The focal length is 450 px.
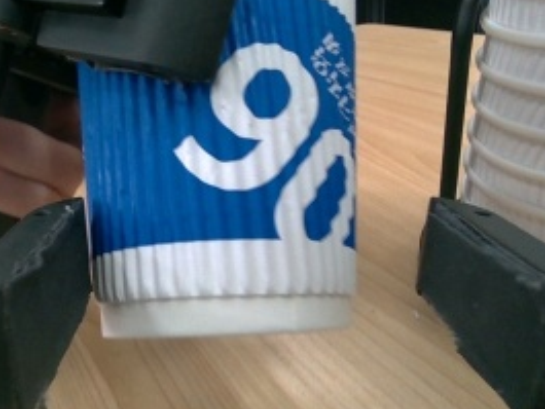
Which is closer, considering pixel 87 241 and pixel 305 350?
pixel 87 241

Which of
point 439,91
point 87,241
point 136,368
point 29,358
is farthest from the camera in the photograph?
point 439,91

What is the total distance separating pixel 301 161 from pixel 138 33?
0.039 meters

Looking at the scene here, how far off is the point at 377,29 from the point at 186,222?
1.911 feet

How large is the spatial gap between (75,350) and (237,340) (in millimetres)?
81

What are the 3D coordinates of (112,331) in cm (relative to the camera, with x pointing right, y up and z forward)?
(-3.0, -2.4, 8.1)

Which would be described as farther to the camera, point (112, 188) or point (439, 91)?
point (439, 91)

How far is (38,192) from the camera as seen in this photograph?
14.6 cm

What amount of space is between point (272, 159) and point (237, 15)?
0.029 m

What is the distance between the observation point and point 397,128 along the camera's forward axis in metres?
0.362

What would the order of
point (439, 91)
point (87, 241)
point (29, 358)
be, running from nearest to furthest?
point (29, 358), point (87, 241), point (439, 91)

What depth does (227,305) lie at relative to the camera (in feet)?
0.292

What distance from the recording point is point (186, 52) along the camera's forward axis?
0.075 m

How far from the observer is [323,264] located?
9.4 centimetres

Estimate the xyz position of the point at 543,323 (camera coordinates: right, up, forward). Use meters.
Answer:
(0.038, -0.017, 0.069)

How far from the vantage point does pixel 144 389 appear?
188mm

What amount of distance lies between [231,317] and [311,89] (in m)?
0.048

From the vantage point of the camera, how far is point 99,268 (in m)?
0.081

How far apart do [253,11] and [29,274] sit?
0.062 meters

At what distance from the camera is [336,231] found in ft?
0.315

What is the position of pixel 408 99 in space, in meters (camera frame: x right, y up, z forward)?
(0.117, 0.092, 0.406)

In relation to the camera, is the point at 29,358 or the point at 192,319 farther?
the point at 192,319

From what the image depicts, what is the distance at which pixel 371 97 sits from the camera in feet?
1.379
